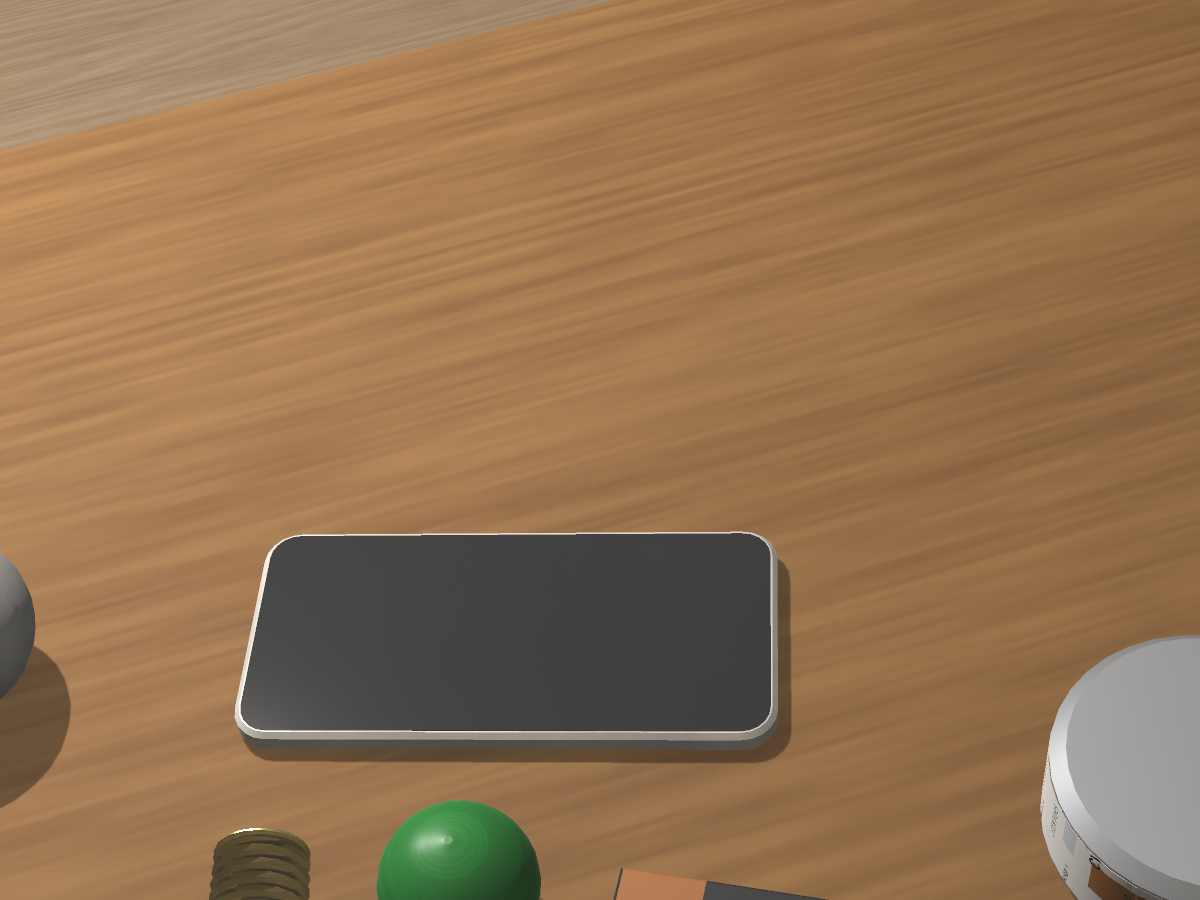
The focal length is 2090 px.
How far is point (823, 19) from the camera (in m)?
0.815
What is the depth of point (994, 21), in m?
0.806
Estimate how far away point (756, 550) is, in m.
0.630
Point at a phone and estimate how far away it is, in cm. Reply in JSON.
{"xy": [514, 642], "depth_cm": 61.4}
